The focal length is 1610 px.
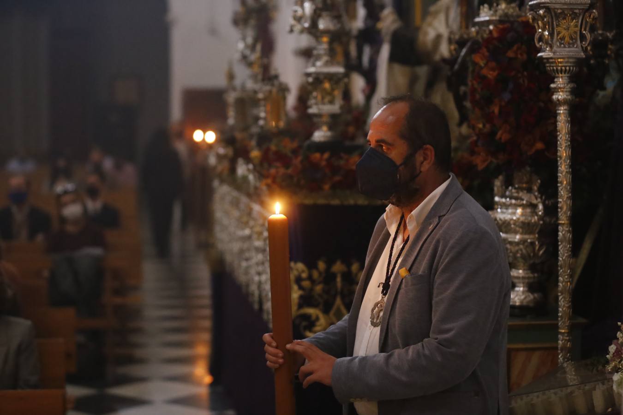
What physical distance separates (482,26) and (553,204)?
86 cm

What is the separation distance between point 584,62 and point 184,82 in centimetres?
3107

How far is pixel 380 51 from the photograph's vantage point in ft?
33.0

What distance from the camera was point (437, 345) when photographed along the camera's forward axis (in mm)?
3728

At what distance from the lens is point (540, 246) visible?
623 centimetres

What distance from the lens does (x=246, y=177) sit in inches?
375

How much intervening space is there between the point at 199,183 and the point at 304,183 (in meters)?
21.7

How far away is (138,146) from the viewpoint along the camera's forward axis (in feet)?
130

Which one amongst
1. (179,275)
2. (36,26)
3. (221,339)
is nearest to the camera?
(221,339)

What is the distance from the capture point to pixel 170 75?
126 ft

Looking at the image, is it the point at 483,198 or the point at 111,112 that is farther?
the point at 111,112

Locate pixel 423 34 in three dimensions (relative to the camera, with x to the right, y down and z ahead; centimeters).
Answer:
(65, -100, 927)

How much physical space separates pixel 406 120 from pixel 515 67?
2.13 m

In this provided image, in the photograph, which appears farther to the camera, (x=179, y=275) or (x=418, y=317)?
(x=179, y=275)

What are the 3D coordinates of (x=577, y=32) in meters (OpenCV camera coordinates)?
(0.88, -0.58, 5.34)

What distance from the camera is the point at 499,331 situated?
3948 millimetres

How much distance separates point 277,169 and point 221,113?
91.8 feet

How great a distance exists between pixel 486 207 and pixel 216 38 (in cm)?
2876

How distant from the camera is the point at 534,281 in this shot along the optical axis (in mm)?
6308

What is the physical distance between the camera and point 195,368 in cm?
1319

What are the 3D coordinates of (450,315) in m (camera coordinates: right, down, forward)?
(0.32, 0.25, 3.73)

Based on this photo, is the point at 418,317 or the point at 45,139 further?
the point at 45,139

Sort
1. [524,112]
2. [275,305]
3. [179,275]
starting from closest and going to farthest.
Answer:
[275,305] < [524,112] < [179,275]
